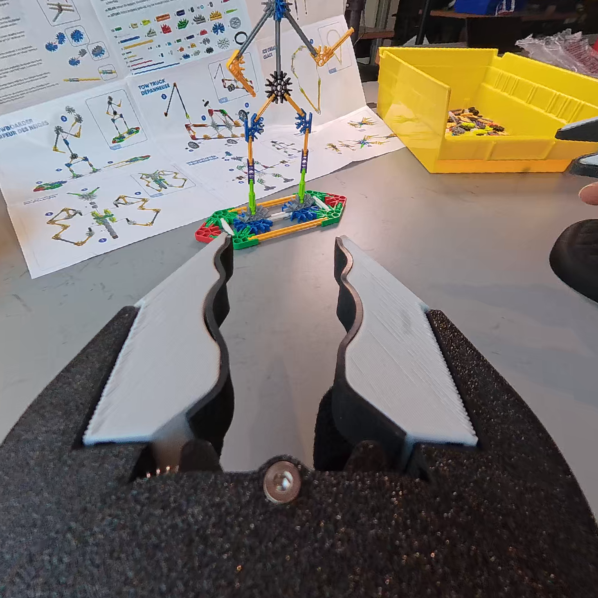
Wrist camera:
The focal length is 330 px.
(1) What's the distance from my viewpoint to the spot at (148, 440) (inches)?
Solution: about 2.5 inches
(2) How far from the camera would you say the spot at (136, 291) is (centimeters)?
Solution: about 25.6 centimeters
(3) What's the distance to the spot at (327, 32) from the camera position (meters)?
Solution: about 0.501 meters
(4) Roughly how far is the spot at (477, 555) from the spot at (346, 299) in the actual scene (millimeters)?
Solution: about 68 millimeters
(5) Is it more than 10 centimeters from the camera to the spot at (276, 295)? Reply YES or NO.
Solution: YES
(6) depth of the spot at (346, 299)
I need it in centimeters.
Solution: about 10.6 centimeters
